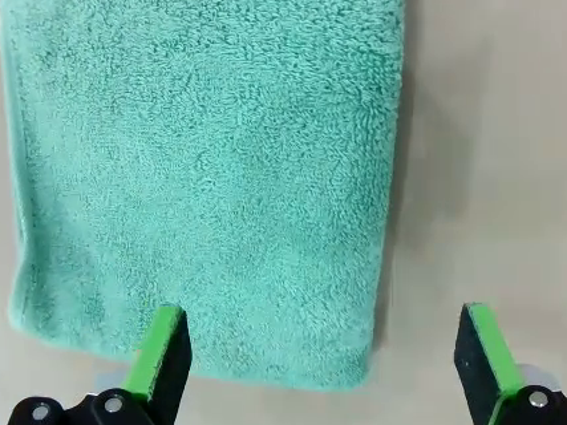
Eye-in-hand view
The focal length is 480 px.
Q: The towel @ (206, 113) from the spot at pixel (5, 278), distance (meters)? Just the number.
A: 0.209
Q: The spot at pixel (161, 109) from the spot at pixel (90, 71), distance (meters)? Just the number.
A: 0.038
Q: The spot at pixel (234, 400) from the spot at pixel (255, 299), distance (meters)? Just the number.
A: 0.089
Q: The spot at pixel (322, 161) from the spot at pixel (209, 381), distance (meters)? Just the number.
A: 0.148
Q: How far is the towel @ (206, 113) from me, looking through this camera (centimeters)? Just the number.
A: 17.0
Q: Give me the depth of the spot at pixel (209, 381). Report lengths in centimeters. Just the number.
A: 24.7
